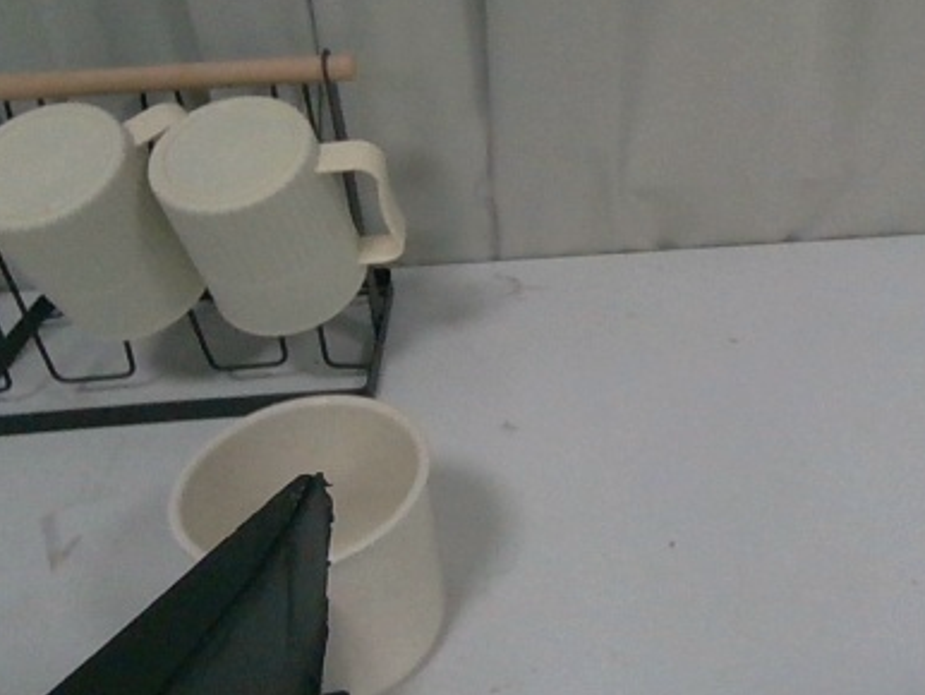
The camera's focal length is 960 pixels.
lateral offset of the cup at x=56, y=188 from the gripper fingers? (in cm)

Roughly 24.8 cm left.

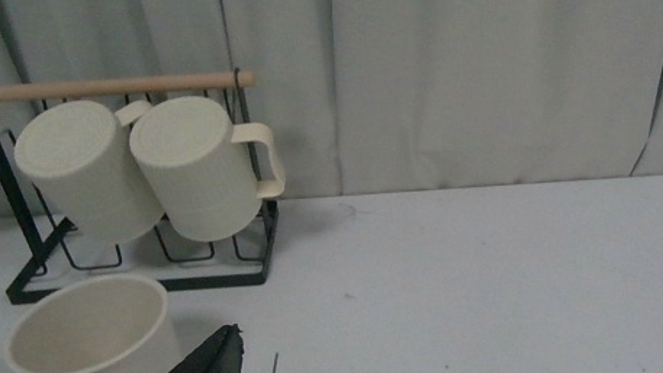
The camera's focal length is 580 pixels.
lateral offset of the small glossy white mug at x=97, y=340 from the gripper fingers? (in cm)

Roughly 22.8 cm left.

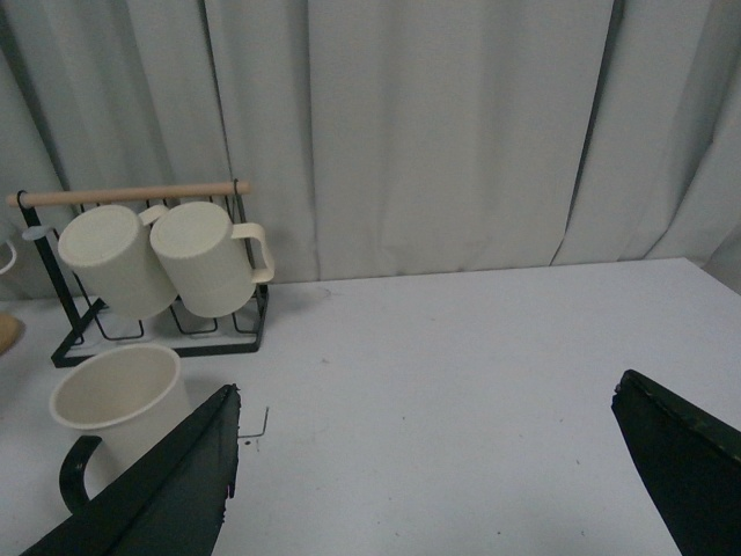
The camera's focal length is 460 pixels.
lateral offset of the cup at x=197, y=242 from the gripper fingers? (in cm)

Roughly 16.8 cm left.

